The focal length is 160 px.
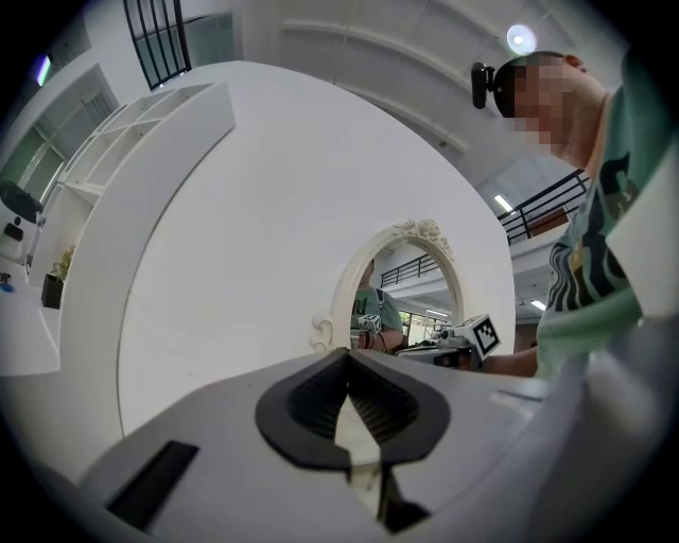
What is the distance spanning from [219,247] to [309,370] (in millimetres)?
524

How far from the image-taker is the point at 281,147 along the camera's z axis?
0.576 metres

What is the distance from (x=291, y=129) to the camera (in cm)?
61.8

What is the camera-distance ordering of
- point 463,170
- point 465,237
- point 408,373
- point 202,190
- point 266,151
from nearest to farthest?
point 408,373 → point 202,190 → point 266,151 → point 465,237 → point 463,170

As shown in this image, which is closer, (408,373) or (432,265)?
(408,373)

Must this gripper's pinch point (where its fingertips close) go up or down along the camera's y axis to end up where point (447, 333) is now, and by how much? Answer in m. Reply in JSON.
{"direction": "down", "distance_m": 0.075}

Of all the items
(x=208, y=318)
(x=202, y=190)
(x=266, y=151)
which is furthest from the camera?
(x=266, y=151)

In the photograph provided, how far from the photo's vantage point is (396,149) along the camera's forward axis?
74.2cm

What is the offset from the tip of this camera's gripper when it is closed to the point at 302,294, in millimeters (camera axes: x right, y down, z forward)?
(-118, 16, 345)

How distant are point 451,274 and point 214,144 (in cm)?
119.2

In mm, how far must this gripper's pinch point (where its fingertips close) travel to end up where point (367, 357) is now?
19

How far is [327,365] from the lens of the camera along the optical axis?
0.281ft

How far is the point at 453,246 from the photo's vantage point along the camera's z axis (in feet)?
2.105

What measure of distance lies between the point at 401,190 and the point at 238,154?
73.2cm

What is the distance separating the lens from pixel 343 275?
47.5 centimetres

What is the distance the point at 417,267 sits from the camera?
23.94 inches

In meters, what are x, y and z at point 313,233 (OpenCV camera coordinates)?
(-0.088, -0.118, 0.506)

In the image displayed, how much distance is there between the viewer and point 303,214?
0.515 meters

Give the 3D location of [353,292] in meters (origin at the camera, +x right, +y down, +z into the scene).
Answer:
(0.037, 0.062, 0.448)

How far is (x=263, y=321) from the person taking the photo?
413mm

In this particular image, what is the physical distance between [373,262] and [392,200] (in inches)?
11.63

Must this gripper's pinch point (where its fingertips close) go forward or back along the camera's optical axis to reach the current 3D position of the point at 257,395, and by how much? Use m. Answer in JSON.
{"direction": "back", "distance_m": 0.059}

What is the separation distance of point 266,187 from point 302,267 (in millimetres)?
336

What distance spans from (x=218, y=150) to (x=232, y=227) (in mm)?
449

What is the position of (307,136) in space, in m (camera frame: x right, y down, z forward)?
(-0.160, -0.639, 0.624)

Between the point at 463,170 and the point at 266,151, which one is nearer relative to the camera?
the point at 266,151

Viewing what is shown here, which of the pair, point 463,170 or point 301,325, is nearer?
point 301,325
